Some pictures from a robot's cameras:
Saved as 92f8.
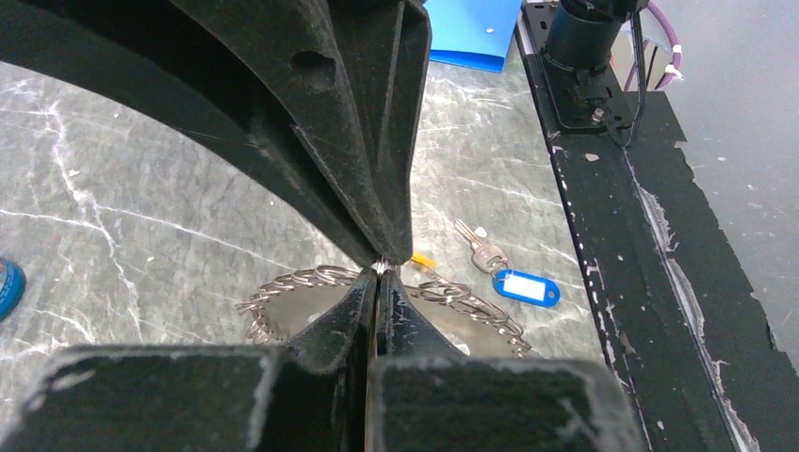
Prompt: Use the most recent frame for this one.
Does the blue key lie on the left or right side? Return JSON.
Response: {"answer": "right"}

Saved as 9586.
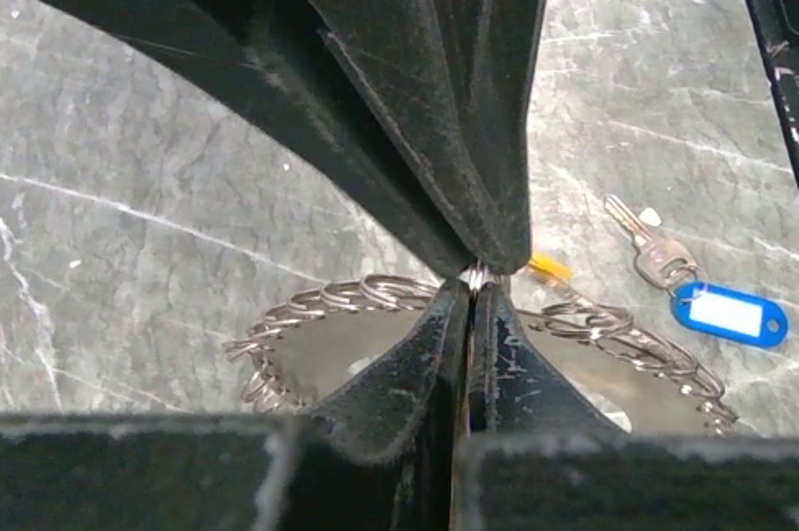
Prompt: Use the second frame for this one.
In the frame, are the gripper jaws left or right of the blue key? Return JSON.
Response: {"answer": "left"}

